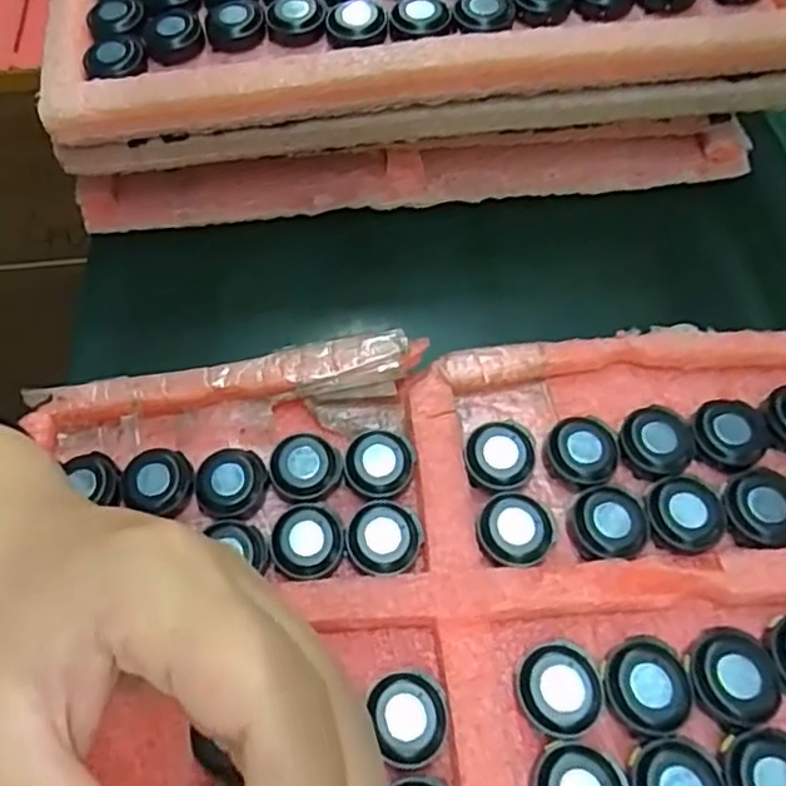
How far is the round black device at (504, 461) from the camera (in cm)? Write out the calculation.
Edges: (499, 422), (499, 492)
Actual span ~ 3.0 cm
Span in pixels = 492 - 422 = 70 px
Focal length ~ 720 px
Distance = focal length * actual span / span in pixels = 720 * 3.0 / 70 = 30.9 cm
